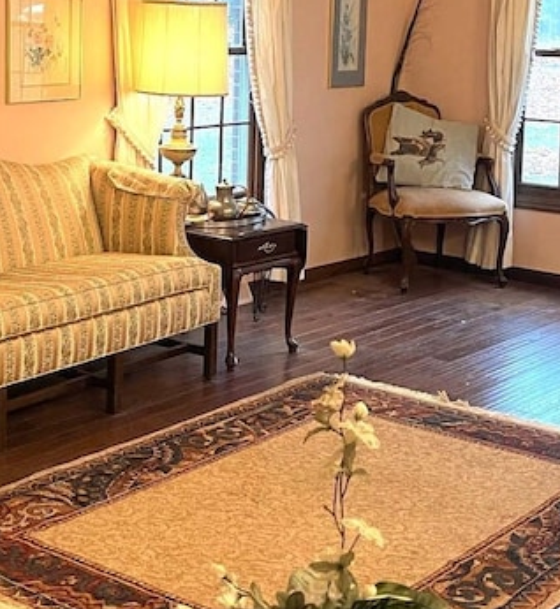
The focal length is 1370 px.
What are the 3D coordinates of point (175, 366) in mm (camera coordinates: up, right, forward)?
(-260, -437, 5774)

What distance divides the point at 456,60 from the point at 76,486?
13.8 feet

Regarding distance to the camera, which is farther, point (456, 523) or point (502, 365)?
point (502, 365)

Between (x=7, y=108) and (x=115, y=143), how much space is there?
623 mm

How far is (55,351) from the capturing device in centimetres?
479

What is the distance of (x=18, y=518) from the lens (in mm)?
4121

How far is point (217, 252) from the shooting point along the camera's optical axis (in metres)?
5.66

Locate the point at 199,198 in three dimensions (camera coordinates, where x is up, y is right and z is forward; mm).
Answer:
(436, -327, 5606)

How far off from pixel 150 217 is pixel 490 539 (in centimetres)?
215

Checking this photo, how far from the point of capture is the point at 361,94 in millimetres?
7596

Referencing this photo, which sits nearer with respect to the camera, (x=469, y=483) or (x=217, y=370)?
(x=469, y=483)

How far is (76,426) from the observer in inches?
196

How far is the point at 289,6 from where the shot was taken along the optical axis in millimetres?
6799

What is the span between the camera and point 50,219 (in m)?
5.48

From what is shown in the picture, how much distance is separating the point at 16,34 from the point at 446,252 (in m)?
3.18

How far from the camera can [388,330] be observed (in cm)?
644

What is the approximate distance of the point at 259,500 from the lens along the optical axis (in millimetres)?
4279

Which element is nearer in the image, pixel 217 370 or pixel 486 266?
pixel 217 370

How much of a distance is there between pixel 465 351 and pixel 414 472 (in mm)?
1637

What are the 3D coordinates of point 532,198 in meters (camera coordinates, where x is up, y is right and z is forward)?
(0.59, 1.40, 7.55)

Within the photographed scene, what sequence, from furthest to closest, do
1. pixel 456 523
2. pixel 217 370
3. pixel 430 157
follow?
1. pixel 430 157
2. pixel 217 370
3. pixel 456 523

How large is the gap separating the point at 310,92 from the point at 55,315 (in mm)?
2875

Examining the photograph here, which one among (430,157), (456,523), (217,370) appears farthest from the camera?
(430,157)
